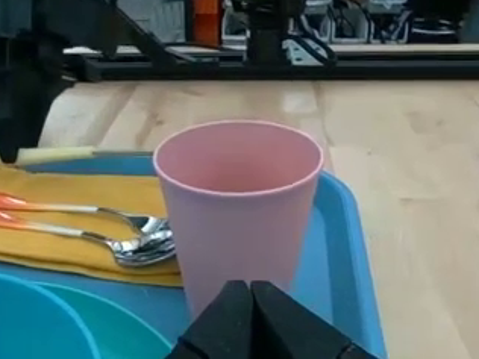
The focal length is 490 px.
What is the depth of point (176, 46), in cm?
79.0
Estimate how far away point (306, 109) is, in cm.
54.9
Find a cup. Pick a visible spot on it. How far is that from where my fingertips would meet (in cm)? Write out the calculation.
Where the fingertips would meet: pixel (245, 299), depth ≈ 10.9 cm
Cup: pixel (238, 206), depth ≈ 21.0 cm
Ahead = object depth − fingertip depth = 21.0 − 10.9 = 10.1 cm
Right of the fingertips ≈ 0.7 cm
Down from the fingertips ≈ -2.2 cm
Distance = √(ahead² + right² + down²) = √(10.1² + 0.7² + (-2.2)²) = 10.4 cm
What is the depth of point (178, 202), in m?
0.223
